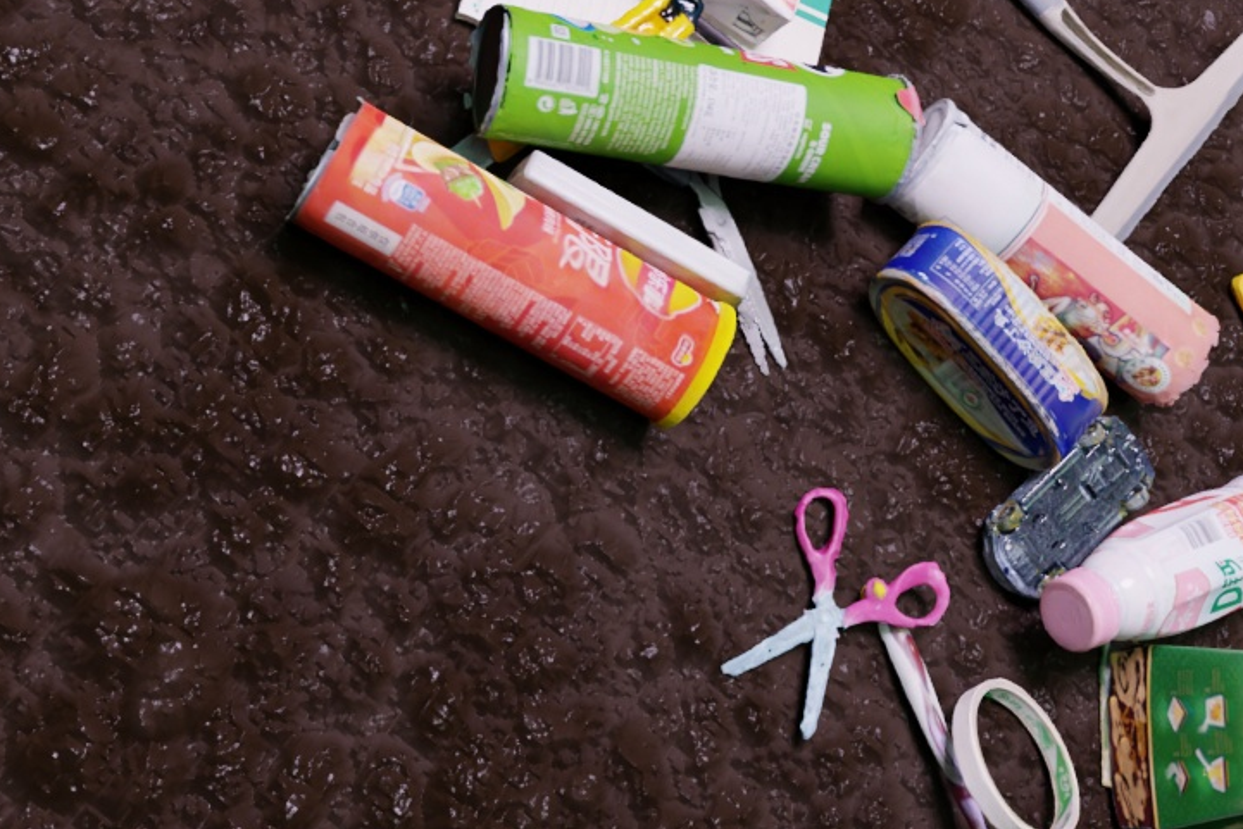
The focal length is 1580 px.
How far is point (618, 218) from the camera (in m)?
0.81
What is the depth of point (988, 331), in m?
0.86
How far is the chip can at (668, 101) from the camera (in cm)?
82.4
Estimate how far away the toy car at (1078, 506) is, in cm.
89.6
